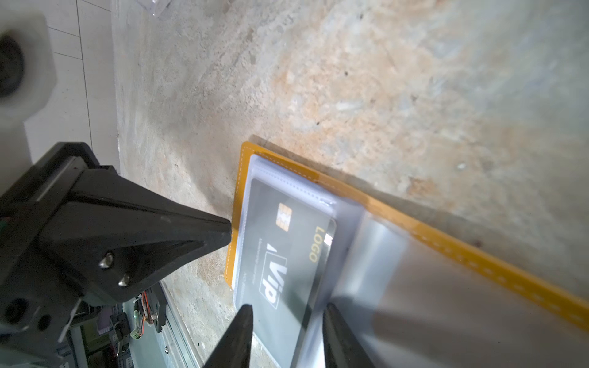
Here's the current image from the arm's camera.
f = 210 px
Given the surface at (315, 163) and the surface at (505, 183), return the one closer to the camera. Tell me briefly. The surface at (505, 183) is the nearer one.
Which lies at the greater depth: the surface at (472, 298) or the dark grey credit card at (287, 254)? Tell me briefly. The more distant is the dark grey credit card at (287, 254).
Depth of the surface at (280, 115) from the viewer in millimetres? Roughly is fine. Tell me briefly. About 112 mm from the camera.
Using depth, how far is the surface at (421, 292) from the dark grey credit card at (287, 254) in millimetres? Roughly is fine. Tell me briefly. Looks like 54 mm.
